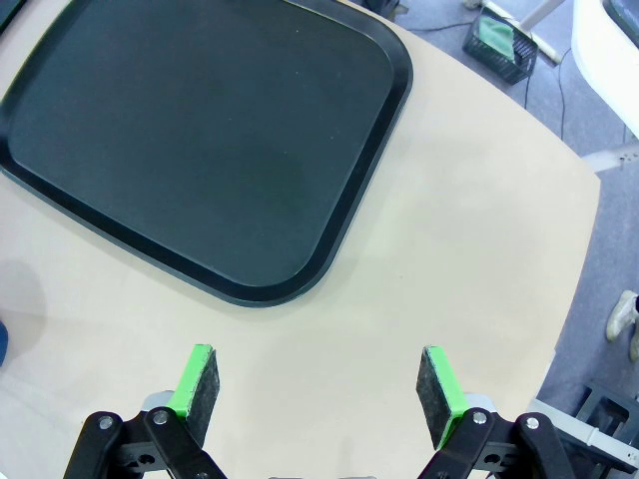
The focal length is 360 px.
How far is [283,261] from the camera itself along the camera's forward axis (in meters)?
0.267

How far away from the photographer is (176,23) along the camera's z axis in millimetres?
260

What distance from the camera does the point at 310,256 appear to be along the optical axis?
27.0cm

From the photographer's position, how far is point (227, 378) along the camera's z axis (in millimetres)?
261

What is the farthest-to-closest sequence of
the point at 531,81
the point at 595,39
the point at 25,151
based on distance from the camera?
the point at 531,81 > the point at 595,39 > the point at 25,151

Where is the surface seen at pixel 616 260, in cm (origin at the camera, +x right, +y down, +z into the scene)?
(137.5, 6.3, 126.8)

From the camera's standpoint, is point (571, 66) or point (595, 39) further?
point (571, 66)

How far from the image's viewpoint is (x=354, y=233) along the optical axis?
0.911ft

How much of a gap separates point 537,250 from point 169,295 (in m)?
0.328

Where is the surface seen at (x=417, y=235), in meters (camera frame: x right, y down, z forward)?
(0.079, -0.010, 0.285)

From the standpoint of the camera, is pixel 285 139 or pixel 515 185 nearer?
pixel 285 139

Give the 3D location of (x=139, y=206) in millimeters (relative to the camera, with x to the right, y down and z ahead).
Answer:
(-140, -32, 253)

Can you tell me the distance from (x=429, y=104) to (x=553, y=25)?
6.037ft

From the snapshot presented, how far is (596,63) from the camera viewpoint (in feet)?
1.145

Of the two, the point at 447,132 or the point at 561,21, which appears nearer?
the point at 447,132

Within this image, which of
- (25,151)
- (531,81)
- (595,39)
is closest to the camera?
(25,151)

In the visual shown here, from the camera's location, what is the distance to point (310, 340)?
27.1cm

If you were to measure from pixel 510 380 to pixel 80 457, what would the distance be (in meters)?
0.343

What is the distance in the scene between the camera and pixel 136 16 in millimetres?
254

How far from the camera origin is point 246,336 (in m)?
0.264

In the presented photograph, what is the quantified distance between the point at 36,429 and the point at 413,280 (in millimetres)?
378

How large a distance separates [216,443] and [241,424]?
1.15 inches

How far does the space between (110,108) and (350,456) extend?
0.360 metres
